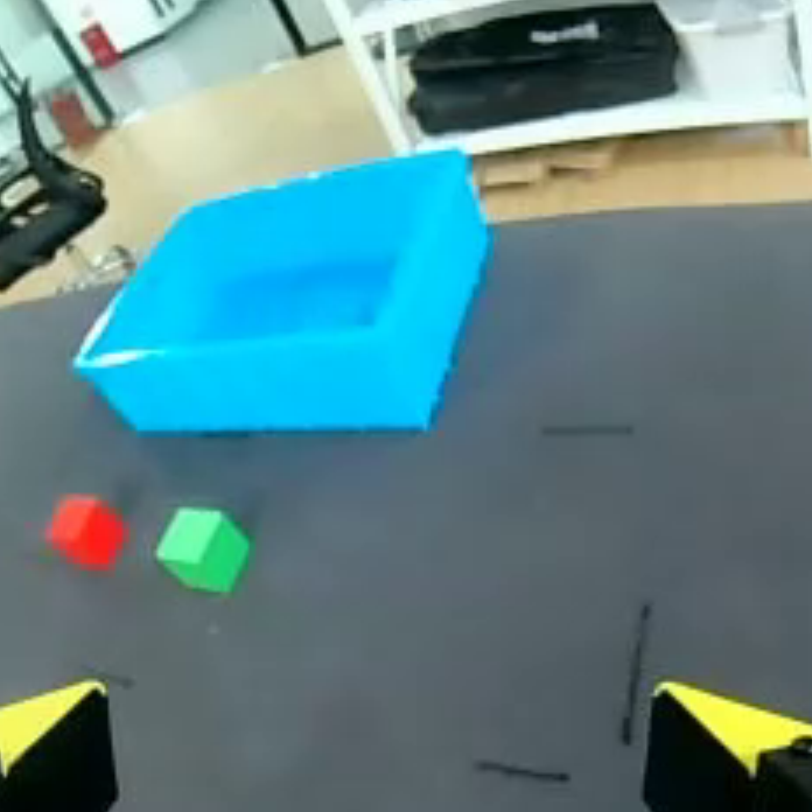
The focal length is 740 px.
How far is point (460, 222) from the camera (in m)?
0.416
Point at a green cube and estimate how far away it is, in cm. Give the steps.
Pixel: (201, 551)
Endpoints: (166, 530), (244, 569)
Span in the image = sqrt((244 - 166)^2 + (569 - 530)^2) = 87 px
Real span: about 4.5 cm
Depth = focal length * real span / span in the image = 740 * 4.5 / 87 = 38.3 cm
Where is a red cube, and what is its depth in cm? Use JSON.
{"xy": [82, 533], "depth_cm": 40.0}
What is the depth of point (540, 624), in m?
0.291
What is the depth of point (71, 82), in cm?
363.4
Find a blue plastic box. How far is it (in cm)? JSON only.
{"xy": [299, 306], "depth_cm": 50.7}
